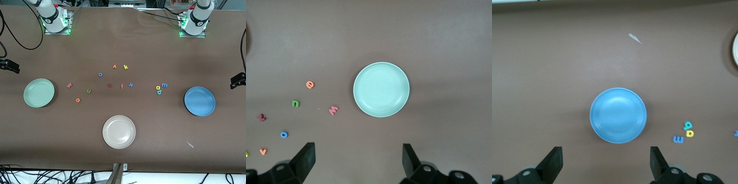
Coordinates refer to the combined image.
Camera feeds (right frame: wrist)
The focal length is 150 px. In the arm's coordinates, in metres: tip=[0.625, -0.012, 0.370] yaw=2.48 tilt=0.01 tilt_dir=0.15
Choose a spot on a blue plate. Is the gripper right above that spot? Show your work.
Blue plate: at (618, 115)
Where the gripper would land: (614, 100)
Error right in the picture ≈ 0.014 m
Error up in the picture ≈ -0.052 m
Picture right, in the arm's axes = (cos(yaw), sin(yaw)) = (cos(2.48), sin(2.48)) = (-0.789, 0.614)
Picture up, in the arm's axes = (-sin(yaw), cos(yaw)) = (-0.614, -0.789)
Move = error right × picture right + error up × picture up = 0.014 × (-0.789, 0.614) + (-0.052) × (-0.614, -0.789) = (0.021, 0.050) m
Target = tip + move = (0.625, -0.012) + (0.021, 0.050) = (0.646, 0.038) m
Distance to move = √(0.021² + 0.050²) = 0.054 m
Lined up (within 0.02 m)? 0.054 ≥ 0.02, so no
